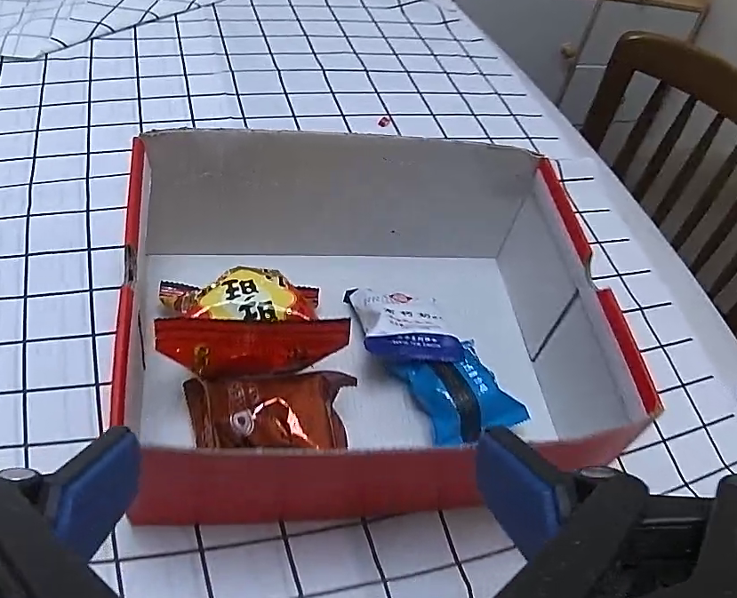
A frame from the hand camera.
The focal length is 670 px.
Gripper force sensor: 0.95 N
Input: Please tell me the depth of the red box near (299, 490) as seen from the camera.
Output: About 0.322 m from the camera.
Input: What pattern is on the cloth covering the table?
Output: A grid of dark lines on white
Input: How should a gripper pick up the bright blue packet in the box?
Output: Grip it gently so the wrapper doesn't tear and the contents aren't crushed.
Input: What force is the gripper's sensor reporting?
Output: 0.95 N
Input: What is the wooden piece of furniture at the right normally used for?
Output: Sitting on
Input: I want to know how far the wooden chair near (724, 149) is from the camera.
Output: I'd say 0.990 m.
Input: In terms of distance from the camera, does the brown foil pack near (267, 414) exceed the point at (620, 5)?
Output: no
